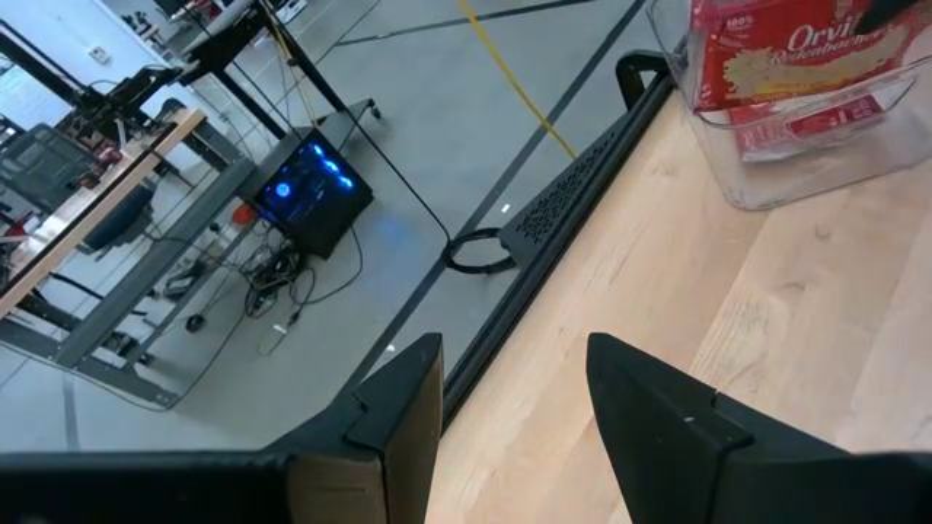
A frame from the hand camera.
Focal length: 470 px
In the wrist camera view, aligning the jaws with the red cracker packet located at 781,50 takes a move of 0.21 metres right and 0.09 metres up.
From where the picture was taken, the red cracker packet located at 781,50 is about 0.34 metres away.
